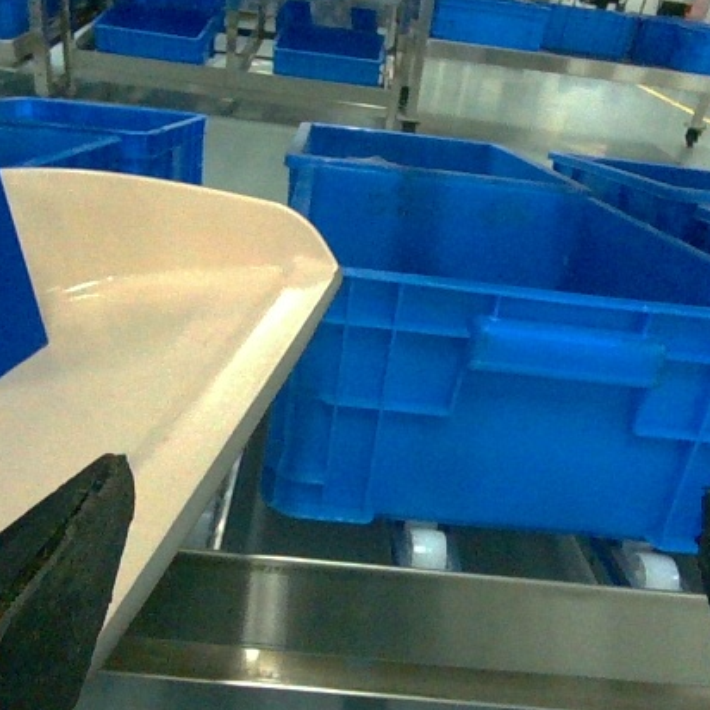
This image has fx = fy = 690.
Relative to the gripper, the white rollers at pixel (419,541) is on the right.
Measured along the approach axis, the fingertips are short of the large blue crate at pixel (540,361) by 24.6 centimetres.
The large blue crate at pixel (540,361) is positioned to the gripper's right.
Distance from the claw tips to the tray at pixel (162,324) is estimated at 21.5 centimetres.
